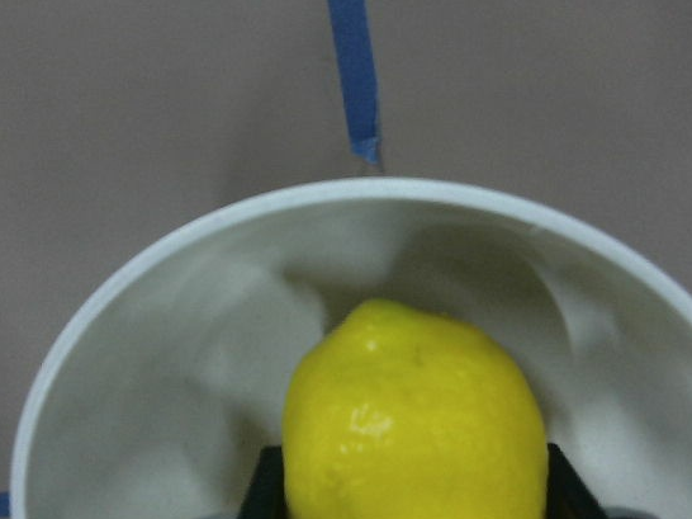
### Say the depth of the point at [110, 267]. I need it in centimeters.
About 18.5 cm

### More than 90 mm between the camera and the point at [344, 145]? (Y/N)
Y

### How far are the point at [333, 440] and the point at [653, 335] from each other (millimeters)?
About 80 mm

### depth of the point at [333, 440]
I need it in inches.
About 4.8 in

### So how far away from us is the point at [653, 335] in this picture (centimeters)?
About 13.8 cm

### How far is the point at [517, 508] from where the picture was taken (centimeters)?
About 12.3 cm

